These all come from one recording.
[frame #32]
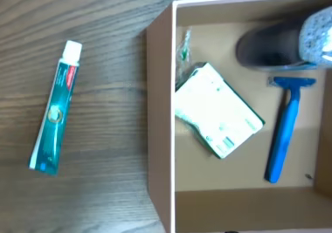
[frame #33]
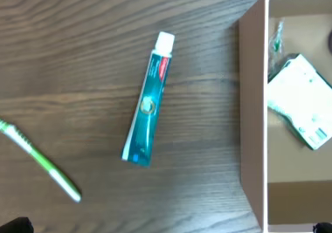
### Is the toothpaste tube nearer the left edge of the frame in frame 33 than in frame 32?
no

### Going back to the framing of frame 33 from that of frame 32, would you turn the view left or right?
left

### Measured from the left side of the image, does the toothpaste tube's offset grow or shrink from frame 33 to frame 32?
shrink

